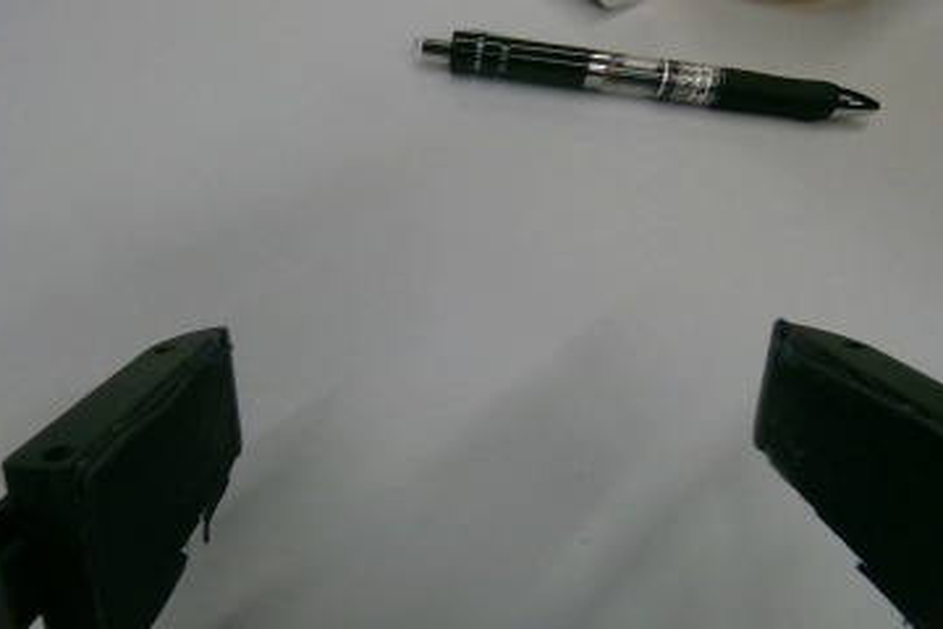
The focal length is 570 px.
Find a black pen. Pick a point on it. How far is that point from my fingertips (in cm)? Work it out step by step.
Where the fingertips would meet: pixel (486, 352), depth ~ 11.4 cm
Black pen: pixel (488, 56), depth ~ 17.7 cm
Forward = object depth - fingertip depth = 17.7 - 11.4 = 6.3 cm
Right of the fingertips ~ 0.6 cm
Down from the fingertips ~ -8.8 cm
Total distance = sqrt(forward**2 + right**2 + down**2) = sqrt(6.3**2 + 0.6**2 + (-8.8)**2) = 10.8 cm
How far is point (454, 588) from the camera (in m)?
0.106
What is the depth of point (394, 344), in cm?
13.1
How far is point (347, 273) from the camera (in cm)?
14.0
